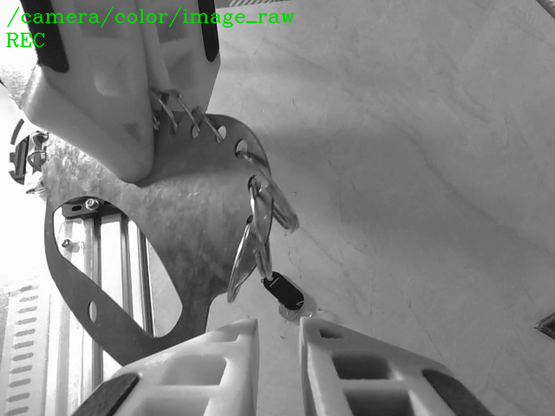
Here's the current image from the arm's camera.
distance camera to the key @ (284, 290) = 347mm
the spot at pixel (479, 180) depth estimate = 422mm
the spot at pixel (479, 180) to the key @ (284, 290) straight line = 283mm
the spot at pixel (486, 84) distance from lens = 503mm
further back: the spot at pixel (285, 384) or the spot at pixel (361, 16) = The spot at pixel (361, 16)
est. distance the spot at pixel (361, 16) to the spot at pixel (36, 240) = 579mm
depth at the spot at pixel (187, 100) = 106mm
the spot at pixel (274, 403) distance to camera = 303mm
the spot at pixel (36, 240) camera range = 369mm
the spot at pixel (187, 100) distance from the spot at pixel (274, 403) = 288mm
